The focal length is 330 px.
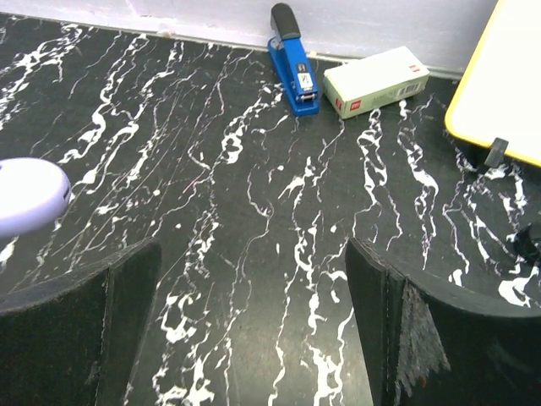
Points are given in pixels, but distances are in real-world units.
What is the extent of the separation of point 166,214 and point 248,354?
0.160 metres

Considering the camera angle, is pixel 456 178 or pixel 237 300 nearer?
pixel 237 300

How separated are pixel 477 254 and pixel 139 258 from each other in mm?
318

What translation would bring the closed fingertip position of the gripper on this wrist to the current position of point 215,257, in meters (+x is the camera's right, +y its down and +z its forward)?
(-0.045, 0.032, 0.169)

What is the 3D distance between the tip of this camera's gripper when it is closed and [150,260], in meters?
0.044

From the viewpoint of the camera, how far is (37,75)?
44.5 cm

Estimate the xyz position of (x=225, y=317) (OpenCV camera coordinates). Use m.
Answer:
(-0.040, 0.097, 0.291)

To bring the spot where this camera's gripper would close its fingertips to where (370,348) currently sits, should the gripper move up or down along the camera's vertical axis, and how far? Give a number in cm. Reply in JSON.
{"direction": "down", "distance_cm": 3.3}

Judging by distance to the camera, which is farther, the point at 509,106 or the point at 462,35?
the point at 462,35

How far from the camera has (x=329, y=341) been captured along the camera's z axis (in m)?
0.281

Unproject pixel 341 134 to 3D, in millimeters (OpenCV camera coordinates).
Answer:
(83, -84, 394)

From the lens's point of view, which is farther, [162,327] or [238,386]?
[162,327]

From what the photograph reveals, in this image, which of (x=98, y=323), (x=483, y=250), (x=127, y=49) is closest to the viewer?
(x=98, y=323)

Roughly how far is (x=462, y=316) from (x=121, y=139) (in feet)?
1.323

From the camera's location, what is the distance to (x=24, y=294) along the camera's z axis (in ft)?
0.271

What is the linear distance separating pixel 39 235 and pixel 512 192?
0.495 meters

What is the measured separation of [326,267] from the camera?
1.028 feet

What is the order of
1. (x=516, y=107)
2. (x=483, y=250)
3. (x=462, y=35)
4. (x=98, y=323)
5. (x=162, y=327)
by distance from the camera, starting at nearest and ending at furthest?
(x=98, y=323)
(x=162, y=327)
(x=483, y=250)
(x=516, y=107)
(x=462, y=35)

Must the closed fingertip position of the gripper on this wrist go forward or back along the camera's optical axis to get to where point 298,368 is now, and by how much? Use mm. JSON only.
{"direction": "forward", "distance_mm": 122}

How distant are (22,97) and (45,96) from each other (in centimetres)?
2.9

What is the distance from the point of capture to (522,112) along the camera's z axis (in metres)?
0.342

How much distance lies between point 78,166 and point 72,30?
0.268 meters

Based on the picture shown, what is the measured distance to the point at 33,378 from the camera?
0.219 feet

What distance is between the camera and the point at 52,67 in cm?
45.4

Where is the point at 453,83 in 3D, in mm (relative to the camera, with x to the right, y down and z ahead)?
(243, -164, 439)

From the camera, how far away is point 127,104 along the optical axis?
1.373 ft

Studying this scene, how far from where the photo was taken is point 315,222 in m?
0.337
